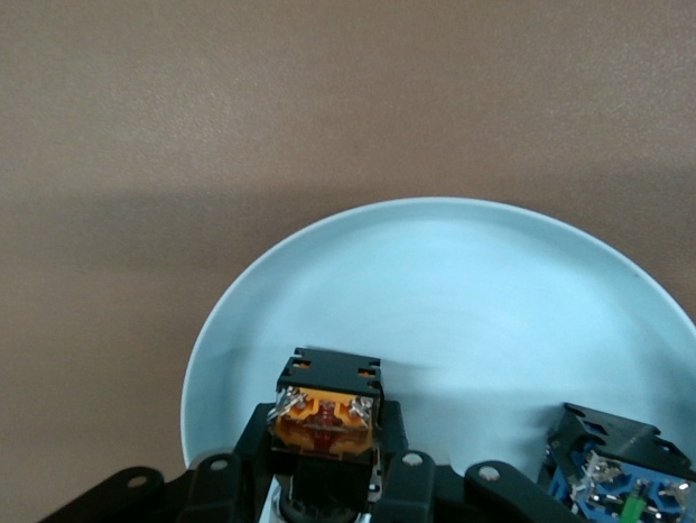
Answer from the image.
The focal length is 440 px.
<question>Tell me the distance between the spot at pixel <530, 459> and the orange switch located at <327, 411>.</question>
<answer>Estimated: 8.0 cm.</answer>
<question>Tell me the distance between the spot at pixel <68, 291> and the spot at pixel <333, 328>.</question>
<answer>Estimated: 11.5 cm.</answer>
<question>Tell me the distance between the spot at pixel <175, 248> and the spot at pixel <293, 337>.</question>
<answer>Estimated: 5.7 cm.</answer>
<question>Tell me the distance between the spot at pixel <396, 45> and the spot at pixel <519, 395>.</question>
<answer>Estimated: 12.6 cm.</answer>
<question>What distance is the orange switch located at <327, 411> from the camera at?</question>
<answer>Somewhere near 13.4 cm.</answer>
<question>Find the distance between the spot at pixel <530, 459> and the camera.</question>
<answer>Estimated at 15.5 cm.</answer>
